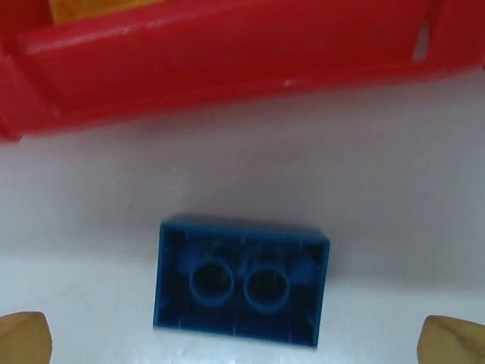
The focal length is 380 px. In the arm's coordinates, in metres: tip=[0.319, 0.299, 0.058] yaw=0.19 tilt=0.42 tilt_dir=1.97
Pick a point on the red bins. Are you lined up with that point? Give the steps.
Red bins: at (214, 51)
Spot straight below the gripper: (243, 305)
Offset right in the image: about -0.005 m
Offset up in the image: about 0.066 m
Image right, in the arm's axes = (cos(yaw), sin(yaw)) = (cos(0.19), sin(0.19)) = (0.982, 0.189)
Image up, in the arm's axes = (-sin(yaw), cos(yaw)) = (-0.189, 0.982)
Move = offset right * image right + offset up * image up = -0.005 * (0.982, 0.189) + 0.066 * (-0.189, 0.982) = (-0.017, 0.064) m
New position = tip + move = (0.319, 0.299) + (-0.017, 0.064) = (0.302, 0.363) m
Length of the move = sqrt((-0.017)^2 + 0.064^2) = 0.066 m
Lined up (within 0.02 m)? 0.066 >= 0.02, so no
